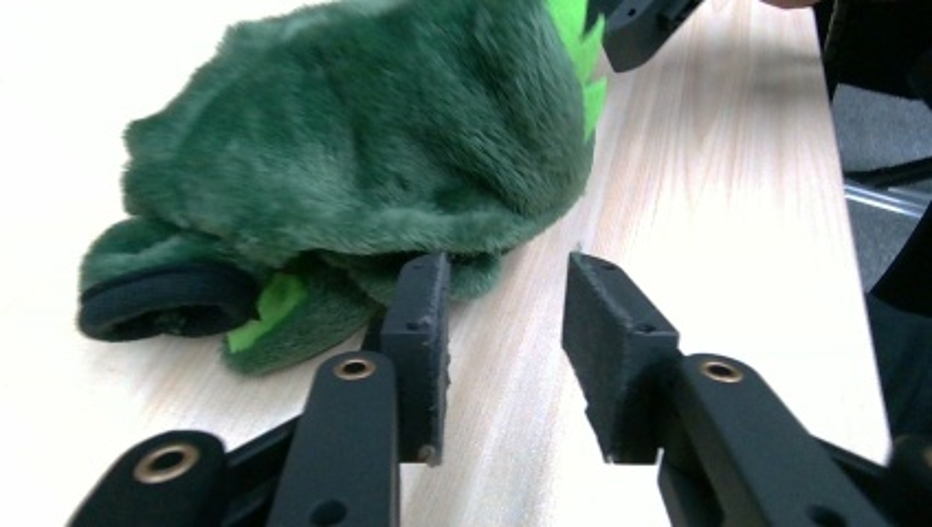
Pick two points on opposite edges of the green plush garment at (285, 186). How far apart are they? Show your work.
True size ≈ 13.8 cm
Edges: (124, 186), (583, 186)
Size in the image = 583 - 124 = 459 px
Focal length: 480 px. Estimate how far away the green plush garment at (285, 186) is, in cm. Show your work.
Distance = focal length * true size / size in the image = 480 * 13.8 / 459 = 14.4 cm
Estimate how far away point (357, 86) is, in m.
0.130
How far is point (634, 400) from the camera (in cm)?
7.8
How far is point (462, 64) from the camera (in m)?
0.124
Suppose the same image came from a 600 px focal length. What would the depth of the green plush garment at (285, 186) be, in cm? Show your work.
Distance = focal length * true size / size in the image = 600 * 13.8 / 459 = 18.0 cm
